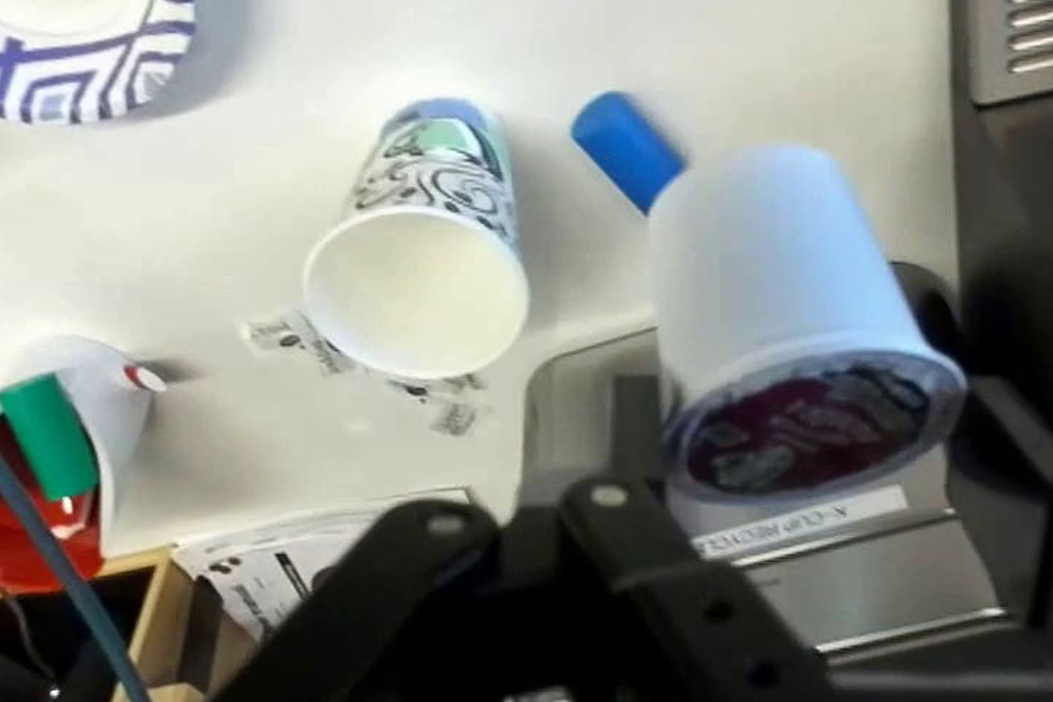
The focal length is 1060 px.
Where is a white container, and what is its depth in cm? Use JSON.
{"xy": [818, 393], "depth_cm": 14.8}
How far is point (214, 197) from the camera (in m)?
0.517
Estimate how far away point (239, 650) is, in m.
0.752
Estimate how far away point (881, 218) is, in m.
0.537
